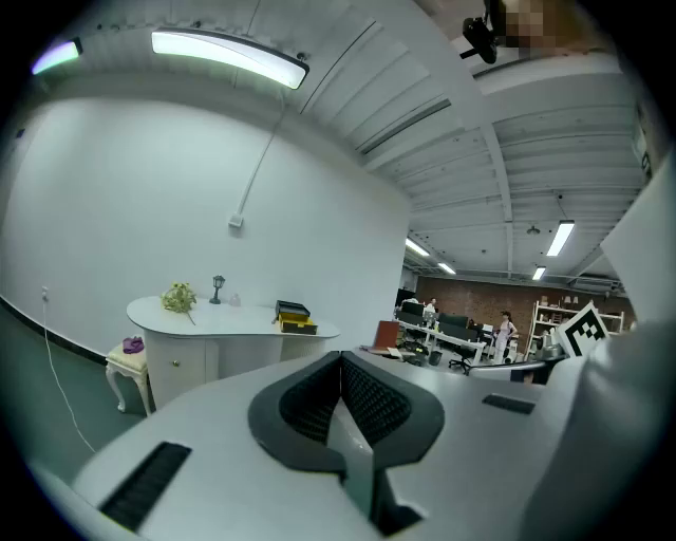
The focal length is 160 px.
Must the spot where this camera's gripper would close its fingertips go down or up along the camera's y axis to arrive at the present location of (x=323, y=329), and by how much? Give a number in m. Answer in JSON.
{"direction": "down", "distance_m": 0.314}

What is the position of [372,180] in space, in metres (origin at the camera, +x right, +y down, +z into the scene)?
(0.407, -1.104, 1.723)

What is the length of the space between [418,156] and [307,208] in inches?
55.05

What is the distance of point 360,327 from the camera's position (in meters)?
1.77

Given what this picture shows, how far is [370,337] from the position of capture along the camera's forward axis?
1881 mm

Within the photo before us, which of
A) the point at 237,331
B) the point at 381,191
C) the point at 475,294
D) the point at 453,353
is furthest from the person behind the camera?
the point at 475,294

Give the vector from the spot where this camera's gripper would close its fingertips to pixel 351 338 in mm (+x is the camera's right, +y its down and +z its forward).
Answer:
(138, 685, 1595)

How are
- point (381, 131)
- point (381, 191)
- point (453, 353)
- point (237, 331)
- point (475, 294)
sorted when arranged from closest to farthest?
point (237, 331)
point (381, 131)
point (381, 191)
point (453, 353)
point (475, 294)

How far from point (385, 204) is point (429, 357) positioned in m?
3.55

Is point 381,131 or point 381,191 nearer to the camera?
point 381,131

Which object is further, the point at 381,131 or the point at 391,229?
the point at 391,229

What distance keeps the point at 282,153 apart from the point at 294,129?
0.32 meters

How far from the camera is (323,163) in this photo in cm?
136.1

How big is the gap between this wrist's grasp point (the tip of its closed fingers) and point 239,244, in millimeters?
1209

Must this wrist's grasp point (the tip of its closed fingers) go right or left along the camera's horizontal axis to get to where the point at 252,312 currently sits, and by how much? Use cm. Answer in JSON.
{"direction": "left", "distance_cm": 56.7}

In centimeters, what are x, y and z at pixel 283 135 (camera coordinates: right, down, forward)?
(-48.3, -121.5, 111.6)

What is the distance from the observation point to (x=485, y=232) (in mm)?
2439

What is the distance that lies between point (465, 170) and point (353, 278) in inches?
72.24

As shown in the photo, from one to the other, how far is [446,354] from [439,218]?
372.6cm

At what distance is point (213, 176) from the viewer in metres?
0.88

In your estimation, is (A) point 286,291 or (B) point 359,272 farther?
(B) point 359,272

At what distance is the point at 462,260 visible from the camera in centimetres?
418.1

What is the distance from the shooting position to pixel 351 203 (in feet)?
5.16

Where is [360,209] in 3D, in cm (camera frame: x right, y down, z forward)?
(24.3, -68.1, 164.6)

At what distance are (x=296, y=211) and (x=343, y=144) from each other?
1006mm

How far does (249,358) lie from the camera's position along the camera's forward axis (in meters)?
1.08

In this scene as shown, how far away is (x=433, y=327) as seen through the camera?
343.3 centimetres
